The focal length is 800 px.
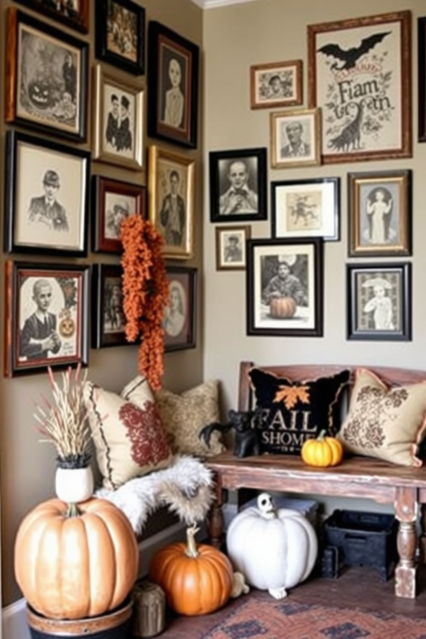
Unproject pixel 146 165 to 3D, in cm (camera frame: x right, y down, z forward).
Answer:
(-33, -76, 391)

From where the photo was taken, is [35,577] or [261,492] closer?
[35,577]

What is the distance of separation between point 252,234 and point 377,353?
0.95 meters

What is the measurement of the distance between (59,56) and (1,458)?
159cm

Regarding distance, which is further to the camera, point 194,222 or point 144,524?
point 194,222

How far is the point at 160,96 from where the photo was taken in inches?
158

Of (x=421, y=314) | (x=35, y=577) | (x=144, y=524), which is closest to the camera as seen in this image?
(x=35, y=577)

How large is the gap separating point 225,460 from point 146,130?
1.65 metres

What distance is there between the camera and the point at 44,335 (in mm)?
3123

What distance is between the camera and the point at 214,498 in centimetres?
369

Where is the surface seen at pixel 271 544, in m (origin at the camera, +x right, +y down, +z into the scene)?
(0.25, 0.97, 3.44)

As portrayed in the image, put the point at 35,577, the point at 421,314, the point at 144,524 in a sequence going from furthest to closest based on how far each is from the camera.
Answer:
the point at 421,314
the point at 144,524
the point at 35,577

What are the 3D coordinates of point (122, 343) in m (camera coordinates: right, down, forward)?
(-0.42, 0.11, 3.66)

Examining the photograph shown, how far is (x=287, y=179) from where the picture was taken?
169 inches

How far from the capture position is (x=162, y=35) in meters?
4.01

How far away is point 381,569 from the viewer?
12.3ft

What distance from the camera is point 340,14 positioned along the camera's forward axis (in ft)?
13.7

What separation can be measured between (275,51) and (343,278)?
4.26 feet

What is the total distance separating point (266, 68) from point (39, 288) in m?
2.02

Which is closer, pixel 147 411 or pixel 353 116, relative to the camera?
pixel 147 411

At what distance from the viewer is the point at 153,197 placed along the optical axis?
3920 millimetres

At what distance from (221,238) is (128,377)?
110cm

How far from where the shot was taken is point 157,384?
150 inches
